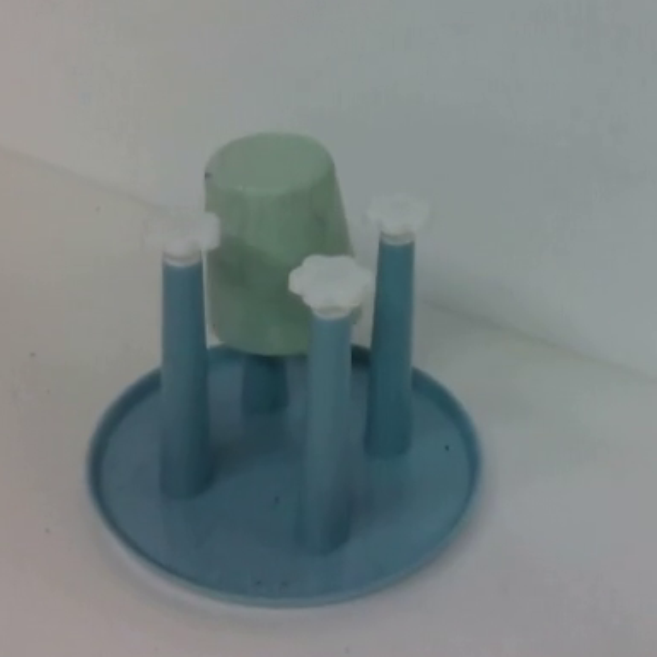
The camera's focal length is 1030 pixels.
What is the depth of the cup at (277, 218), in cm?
43.1
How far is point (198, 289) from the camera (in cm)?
40.6
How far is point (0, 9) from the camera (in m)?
0.67
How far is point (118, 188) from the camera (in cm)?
69.6
